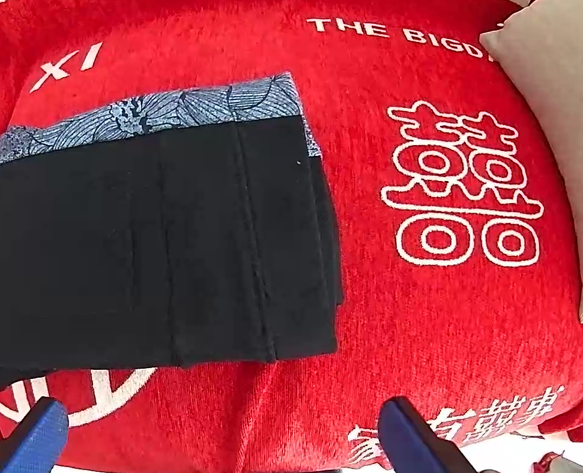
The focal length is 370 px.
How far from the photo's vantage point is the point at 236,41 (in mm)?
358

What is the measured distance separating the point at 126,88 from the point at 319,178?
0.780 ft

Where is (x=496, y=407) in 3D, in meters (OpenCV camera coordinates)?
(0.212, 0.153, 0.293)

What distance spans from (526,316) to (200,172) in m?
0.309

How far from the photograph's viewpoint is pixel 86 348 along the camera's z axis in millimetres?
201

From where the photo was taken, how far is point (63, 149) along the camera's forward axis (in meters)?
0.228

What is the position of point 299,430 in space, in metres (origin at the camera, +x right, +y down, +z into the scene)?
(0.012, 0.153, 0.264)

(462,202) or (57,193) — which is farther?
(462,202)

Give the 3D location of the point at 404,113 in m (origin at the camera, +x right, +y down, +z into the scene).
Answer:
(0.114, -0.122, 0.337)

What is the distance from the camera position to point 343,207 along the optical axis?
29.7 cm

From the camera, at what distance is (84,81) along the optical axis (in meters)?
0.342

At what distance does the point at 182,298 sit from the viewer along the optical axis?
0.696ft

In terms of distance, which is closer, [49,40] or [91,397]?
[91,397]

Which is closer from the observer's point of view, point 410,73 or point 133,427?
point 133,427

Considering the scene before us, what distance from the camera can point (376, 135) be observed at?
12.76 inches

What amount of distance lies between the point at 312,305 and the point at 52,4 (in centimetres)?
43.2

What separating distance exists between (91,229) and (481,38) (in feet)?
1.676

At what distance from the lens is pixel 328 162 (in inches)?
12.19

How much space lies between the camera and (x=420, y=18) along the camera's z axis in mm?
392

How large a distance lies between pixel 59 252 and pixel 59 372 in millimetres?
120

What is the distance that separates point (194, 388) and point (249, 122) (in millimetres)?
200
